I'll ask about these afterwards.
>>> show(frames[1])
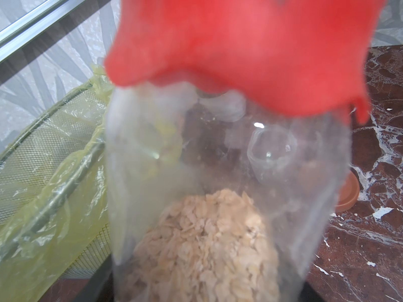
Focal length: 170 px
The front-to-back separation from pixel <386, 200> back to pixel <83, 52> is 16 cm.
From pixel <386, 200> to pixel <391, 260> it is 8 cm.
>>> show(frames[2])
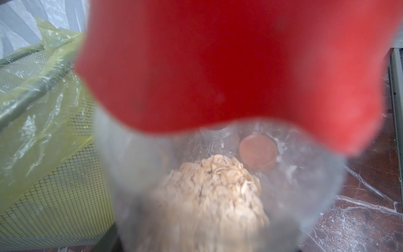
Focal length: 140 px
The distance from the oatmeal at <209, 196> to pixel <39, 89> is 15 cm.
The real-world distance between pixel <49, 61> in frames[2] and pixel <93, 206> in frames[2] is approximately 17 cm.
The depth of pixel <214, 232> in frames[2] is 7 cm.
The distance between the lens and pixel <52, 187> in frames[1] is 12 cm.
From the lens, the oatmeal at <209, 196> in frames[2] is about 7 cm away.
